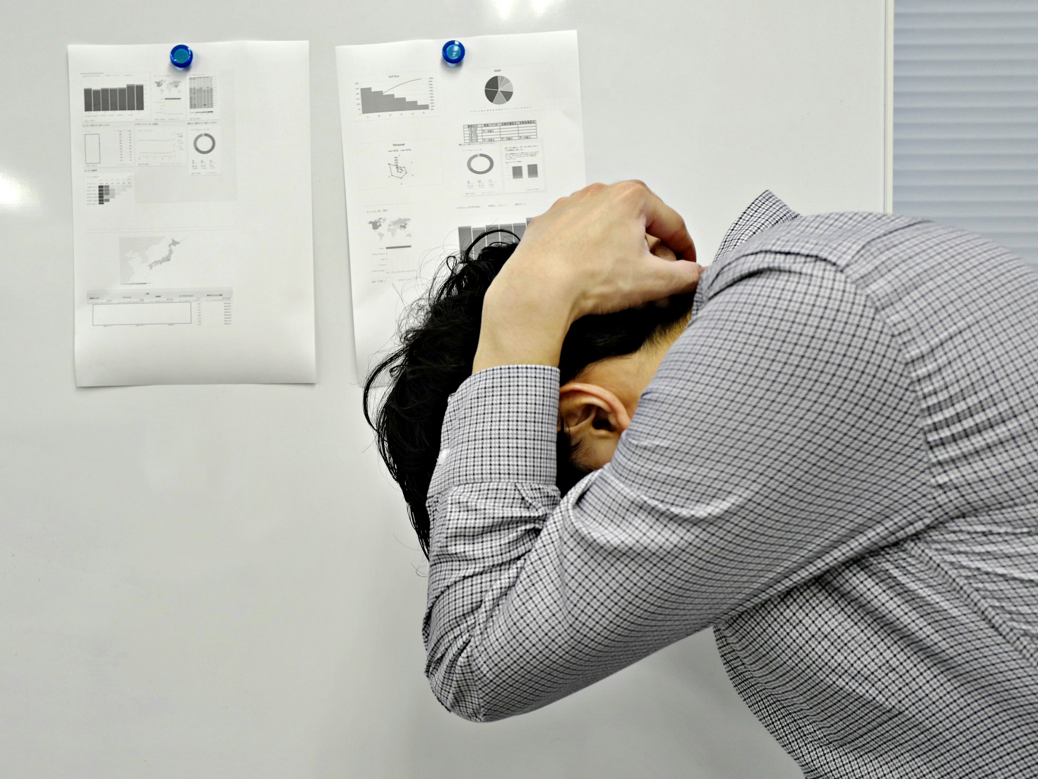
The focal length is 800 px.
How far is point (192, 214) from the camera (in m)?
0.924
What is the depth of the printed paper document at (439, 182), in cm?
90.9
